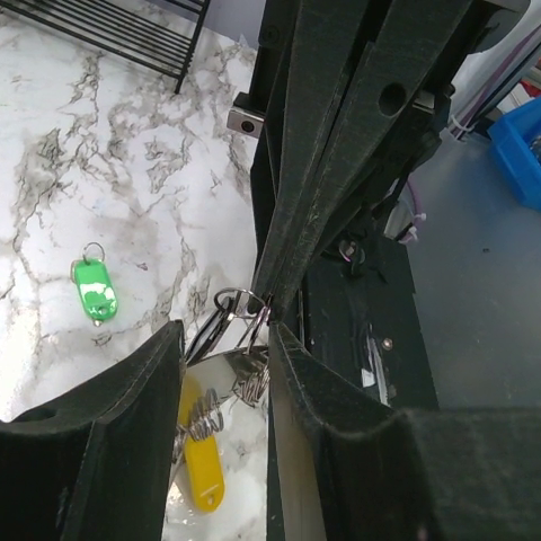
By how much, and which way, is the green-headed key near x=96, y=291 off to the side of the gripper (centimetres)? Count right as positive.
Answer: -9.6
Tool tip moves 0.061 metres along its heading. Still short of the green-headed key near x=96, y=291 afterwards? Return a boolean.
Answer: True
